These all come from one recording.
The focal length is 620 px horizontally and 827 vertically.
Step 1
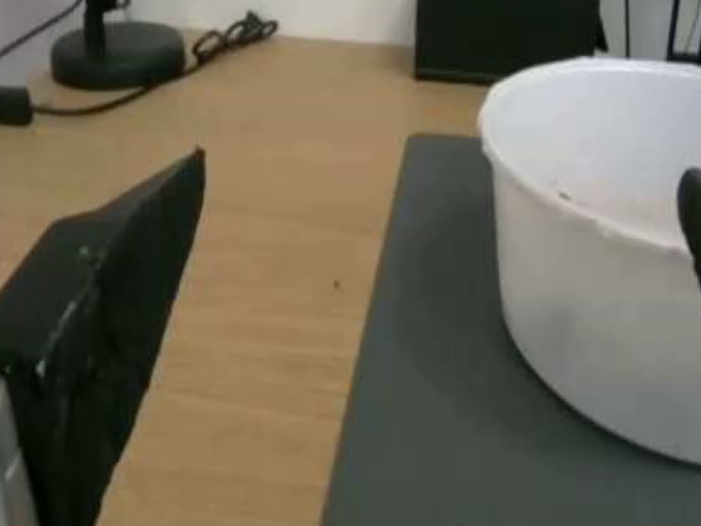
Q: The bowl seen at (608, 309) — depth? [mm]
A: 265
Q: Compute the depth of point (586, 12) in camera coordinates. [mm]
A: 635
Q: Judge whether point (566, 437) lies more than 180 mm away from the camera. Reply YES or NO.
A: YES.
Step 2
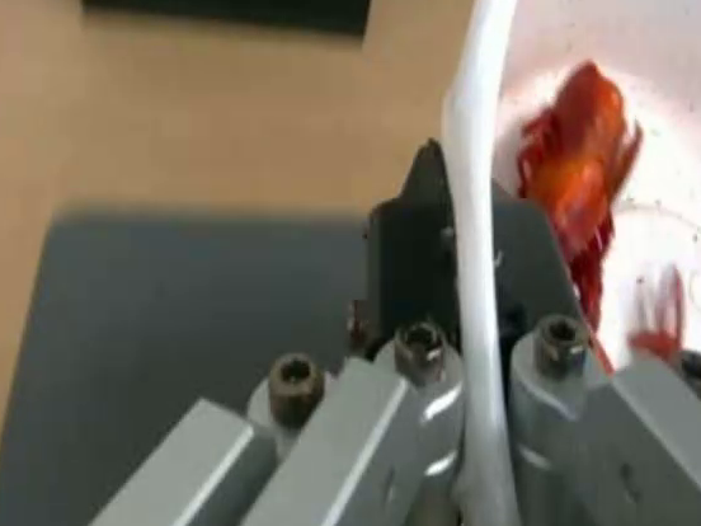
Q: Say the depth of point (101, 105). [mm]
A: 407
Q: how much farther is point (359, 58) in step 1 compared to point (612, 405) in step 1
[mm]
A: 474
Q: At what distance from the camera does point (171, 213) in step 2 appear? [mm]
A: 366
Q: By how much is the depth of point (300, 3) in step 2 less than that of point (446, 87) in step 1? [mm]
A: 220
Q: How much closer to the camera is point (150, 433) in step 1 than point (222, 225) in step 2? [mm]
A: 62
